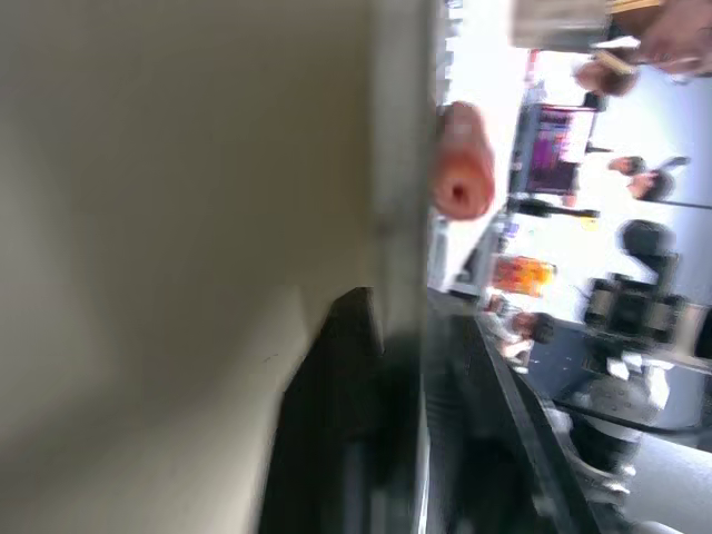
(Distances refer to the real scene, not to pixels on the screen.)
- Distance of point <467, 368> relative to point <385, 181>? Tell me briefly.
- Somewhere around 3.1 cm.
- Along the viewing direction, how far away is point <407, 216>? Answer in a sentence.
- It's about 6.4 cm away.
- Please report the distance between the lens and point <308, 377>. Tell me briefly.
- Somewhere near 6.9 cm.
